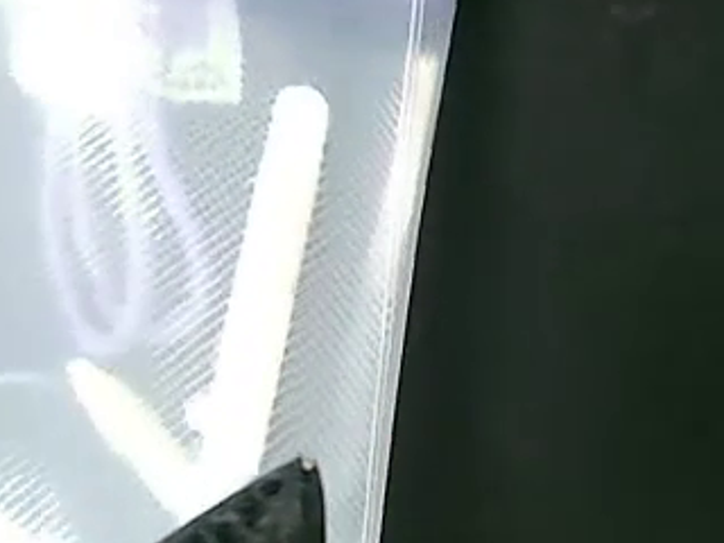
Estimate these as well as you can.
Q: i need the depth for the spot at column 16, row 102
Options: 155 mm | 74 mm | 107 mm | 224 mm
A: 224 mm
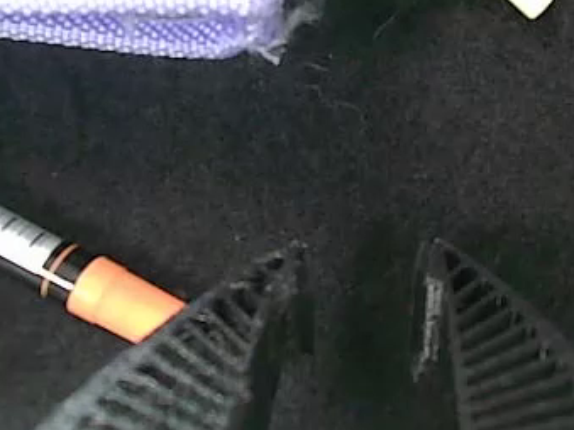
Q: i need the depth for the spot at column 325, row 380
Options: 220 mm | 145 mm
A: 145 mm
